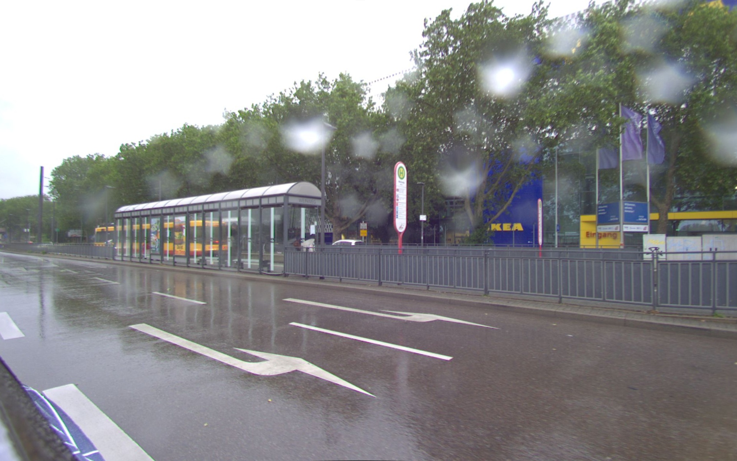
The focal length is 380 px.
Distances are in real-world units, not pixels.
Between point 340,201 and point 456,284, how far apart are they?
3952cm

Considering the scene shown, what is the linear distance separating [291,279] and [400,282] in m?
3.88

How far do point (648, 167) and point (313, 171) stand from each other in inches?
1217

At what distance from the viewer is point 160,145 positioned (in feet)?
181

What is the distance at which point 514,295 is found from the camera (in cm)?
778

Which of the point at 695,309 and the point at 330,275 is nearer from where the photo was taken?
the point at 695,309

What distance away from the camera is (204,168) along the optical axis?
50.4 metres

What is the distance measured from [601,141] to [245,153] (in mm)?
29532

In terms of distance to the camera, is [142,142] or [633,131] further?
[142,142]

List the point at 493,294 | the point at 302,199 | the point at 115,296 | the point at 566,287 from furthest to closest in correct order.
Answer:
the point at 302,199 → the point at 115,296 → the point at 493,294 → the point at 566,287

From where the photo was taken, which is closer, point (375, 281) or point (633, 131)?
point (375, 281)

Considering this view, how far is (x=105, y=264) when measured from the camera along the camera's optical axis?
21.9 meters

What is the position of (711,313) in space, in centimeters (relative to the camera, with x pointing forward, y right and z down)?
(574, 523, 123)

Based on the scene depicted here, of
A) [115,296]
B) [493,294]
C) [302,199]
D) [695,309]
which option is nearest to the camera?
[695,309]

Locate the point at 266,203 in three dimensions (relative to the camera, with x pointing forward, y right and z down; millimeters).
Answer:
(13177, -3324, -877)

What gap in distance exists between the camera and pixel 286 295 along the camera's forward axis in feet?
40.4

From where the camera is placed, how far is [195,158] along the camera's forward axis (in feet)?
163

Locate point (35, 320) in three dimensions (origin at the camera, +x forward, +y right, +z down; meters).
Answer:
(6.98, -5.95, 1.62)

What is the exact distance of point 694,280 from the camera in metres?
5.89

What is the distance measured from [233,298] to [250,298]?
2644 mm

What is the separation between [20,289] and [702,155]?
40.6 m

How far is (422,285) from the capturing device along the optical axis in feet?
29.4

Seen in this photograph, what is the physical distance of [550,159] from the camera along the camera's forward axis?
3426 cm
